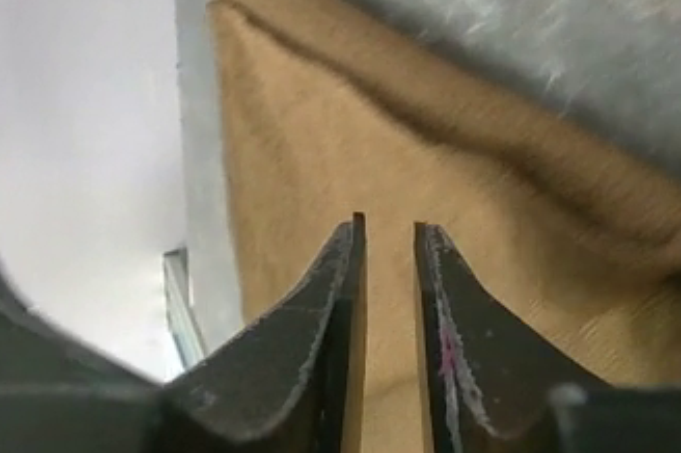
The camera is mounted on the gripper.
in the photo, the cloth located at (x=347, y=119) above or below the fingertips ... Above
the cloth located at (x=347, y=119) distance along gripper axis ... 2.8 in
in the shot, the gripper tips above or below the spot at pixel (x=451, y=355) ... Above
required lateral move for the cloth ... Left
